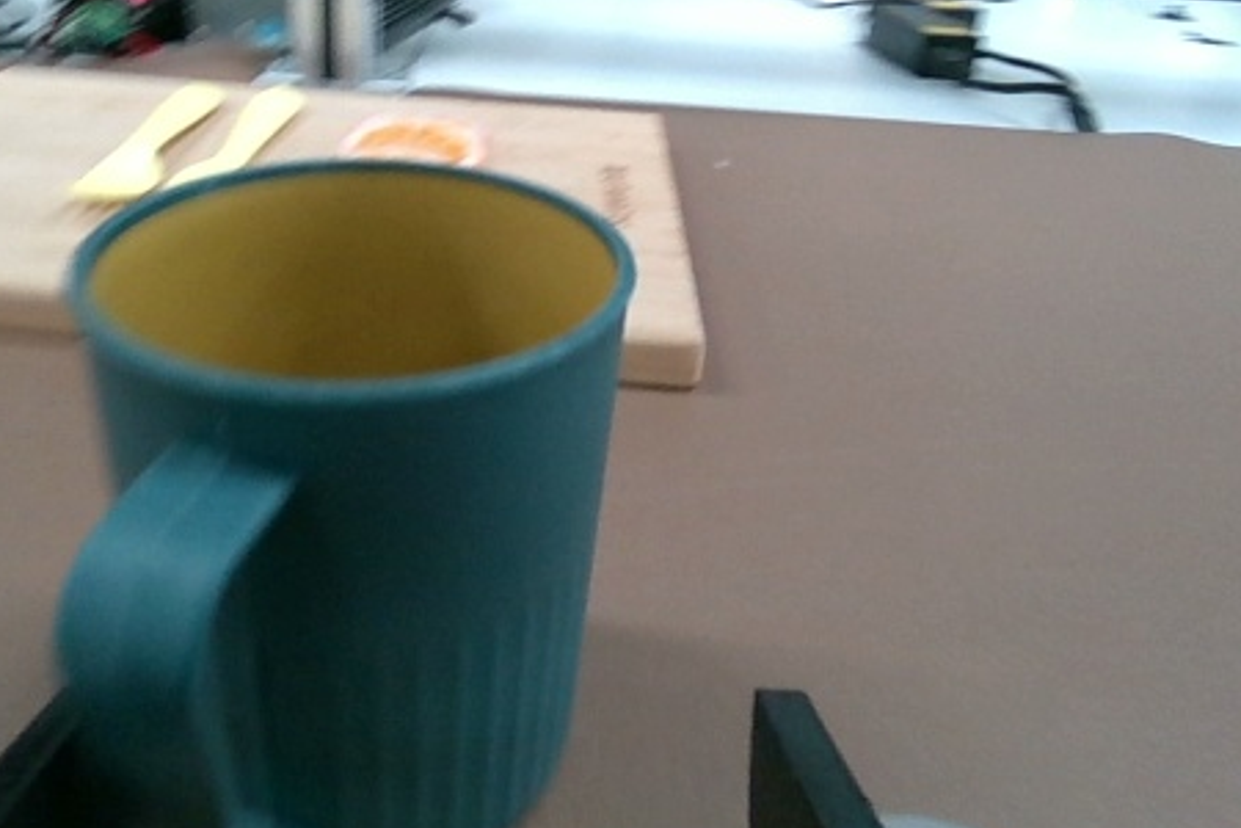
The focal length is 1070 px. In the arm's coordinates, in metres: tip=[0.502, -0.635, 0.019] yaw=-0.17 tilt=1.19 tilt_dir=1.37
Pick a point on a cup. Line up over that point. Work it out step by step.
Cup: pixel (354, 528)
Going straight down, the gripper lands at: (435, 750)
Error right in the image: about -0.011 m
Error up in the image: about -0.013 m, ignoring height (the point only appears above the landing spot because of the viewpoint)
Image right, in the arm's axes = (cos(yaw), sin(yaw)) = (cos(-0.17), sin(-0.17)) = (0.986, -0.169)
Image up, in the arm's axes = (-sin(yaw), cos(yaw)) = (0.169, 0.986)
Move = error right * image right + error up * image up = -0.011 * (0.986, -0.169) + (-0.013) * (0.169, 0.986) = (-0.013, -0.011) m
New position = tip + move = (0.502, -0.635) + (-0.013, -0.011) = (0.489, -0.646) m
Distance to move = sqrt((-0.013)^2 + (-0.011)^2) = 0.017 m
Lined up before moving (within 0.02 m)? 0.017 < 0.02, so yes
